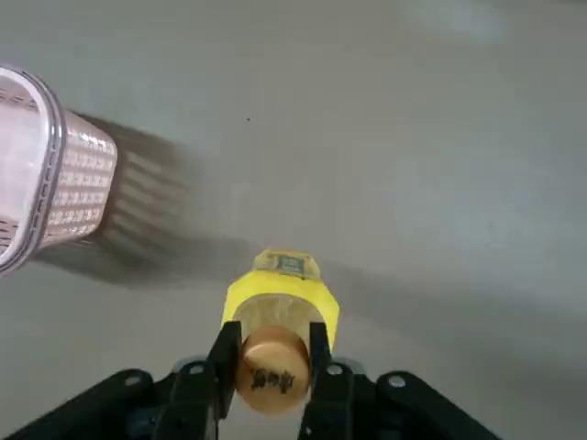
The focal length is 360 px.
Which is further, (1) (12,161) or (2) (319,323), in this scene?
(1) (12,161)

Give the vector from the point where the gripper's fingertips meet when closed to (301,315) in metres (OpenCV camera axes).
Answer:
(0.011, -0.008, 0.012)

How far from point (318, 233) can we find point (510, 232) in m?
0.27

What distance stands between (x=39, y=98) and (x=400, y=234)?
1.438 ft

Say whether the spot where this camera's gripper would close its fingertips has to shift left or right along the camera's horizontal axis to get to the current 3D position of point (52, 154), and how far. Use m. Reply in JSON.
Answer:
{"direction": "left", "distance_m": 0.213}

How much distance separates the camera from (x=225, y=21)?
486mm

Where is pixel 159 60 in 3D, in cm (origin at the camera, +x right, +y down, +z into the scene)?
(-18.8, -22.8, 48.8)

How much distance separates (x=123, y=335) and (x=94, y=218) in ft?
0.56

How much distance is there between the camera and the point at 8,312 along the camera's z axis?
503 millimetres

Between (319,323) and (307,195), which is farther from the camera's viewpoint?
(307,195)

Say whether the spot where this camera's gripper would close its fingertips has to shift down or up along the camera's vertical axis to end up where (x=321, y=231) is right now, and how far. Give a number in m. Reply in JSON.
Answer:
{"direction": "up", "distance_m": 0.042}

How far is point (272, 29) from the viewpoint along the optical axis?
1.594 ft

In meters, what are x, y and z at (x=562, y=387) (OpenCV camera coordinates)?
(0.388, 0.235, 0.512)

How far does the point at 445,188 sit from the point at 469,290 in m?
0.15

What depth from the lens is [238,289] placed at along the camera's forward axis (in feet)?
0.60

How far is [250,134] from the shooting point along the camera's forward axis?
0.49 meters

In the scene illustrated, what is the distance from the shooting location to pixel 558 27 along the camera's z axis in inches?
19.08

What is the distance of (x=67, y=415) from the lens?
3.46 inches

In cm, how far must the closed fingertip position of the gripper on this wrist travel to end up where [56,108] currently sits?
31.1

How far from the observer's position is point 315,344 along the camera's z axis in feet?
0.42

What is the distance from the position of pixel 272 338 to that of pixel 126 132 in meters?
0.46

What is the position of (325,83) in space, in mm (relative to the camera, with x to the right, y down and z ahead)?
(41, -195, 489)

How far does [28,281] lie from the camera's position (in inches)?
19.73

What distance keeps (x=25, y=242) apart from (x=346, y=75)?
0.42 meters
